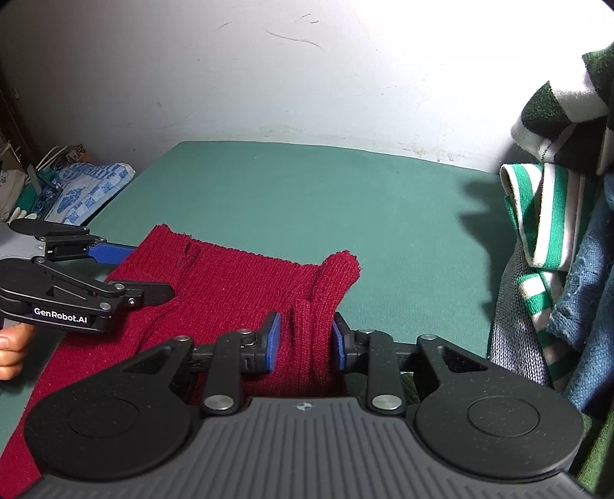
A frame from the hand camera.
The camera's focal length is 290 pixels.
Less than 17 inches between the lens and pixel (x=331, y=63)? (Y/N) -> Y
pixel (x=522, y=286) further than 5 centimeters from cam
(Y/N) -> Y
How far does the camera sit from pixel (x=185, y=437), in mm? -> 44
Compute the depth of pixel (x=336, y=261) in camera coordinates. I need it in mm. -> 150
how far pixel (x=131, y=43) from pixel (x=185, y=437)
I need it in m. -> 0.528
